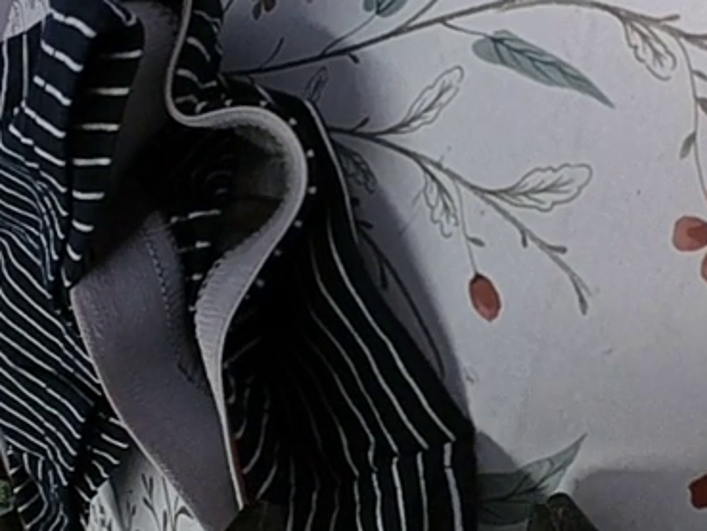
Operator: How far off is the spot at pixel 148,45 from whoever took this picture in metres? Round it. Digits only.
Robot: 0.11
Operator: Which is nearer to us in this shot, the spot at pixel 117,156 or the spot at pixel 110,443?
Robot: spot at pixel 117,156
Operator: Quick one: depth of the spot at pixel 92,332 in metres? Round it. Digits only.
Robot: 0.12
